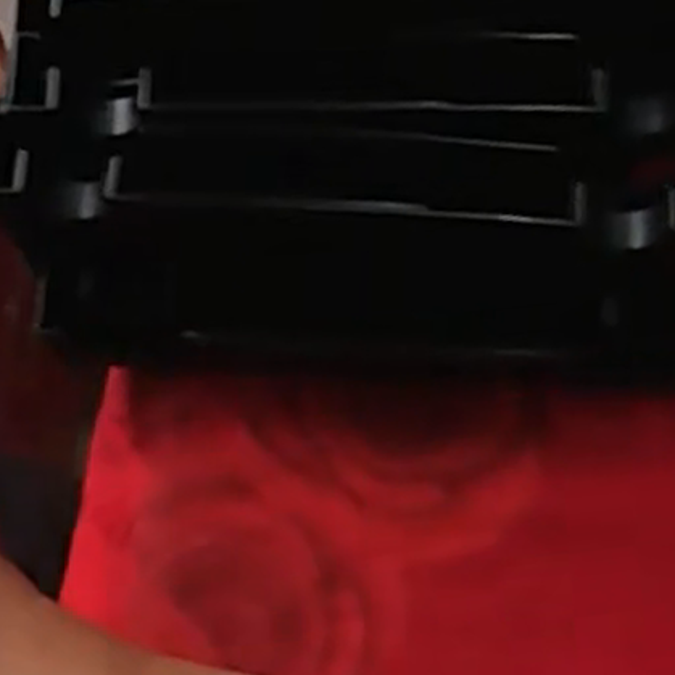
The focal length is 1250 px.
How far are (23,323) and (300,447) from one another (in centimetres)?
44.8

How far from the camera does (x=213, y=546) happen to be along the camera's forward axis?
0.361 metres

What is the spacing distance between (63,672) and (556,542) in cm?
14.8

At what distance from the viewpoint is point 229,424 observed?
37.4cm

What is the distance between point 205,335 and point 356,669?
103 mm

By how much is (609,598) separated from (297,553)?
0.090 metres

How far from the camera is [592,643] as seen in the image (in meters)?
0.346

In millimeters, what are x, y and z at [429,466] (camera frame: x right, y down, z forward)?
(27, 38, 367)

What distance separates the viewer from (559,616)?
34.9 cm

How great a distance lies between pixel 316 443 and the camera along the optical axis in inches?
14.52

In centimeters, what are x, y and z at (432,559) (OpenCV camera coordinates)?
(2.7, 6.4, 35.6)

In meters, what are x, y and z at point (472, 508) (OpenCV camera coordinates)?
(0.039, 0.050, 0.361)

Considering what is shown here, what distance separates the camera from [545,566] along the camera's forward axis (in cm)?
35.3

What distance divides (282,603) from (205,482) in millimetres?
43

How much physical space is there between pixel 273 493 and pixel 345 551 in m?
0.027

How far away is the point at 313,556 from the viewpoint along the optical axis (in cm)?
35.7

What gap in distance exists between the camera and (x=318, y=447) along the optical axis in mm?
369

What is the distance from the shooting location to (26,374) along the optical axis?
2.590 ft
